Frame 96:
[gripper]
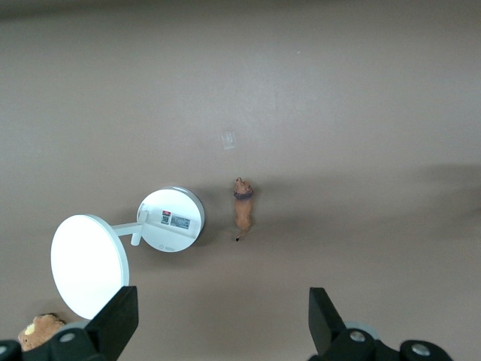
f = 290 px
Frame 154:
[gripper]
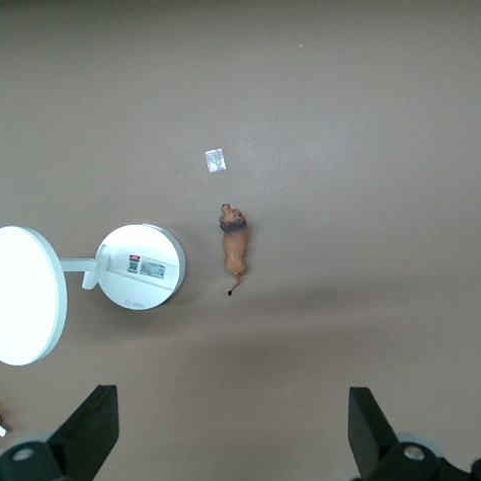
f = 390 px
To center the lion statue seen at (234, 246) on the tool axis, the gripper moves 2.2 centimetres to the left and 3.3 centimetres up.
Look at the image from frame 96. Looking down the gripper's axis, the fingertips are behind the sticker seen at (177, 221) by 36.1 centimetres.
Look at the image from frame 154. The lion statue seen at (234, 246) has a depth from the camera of 50.5 centimetres.
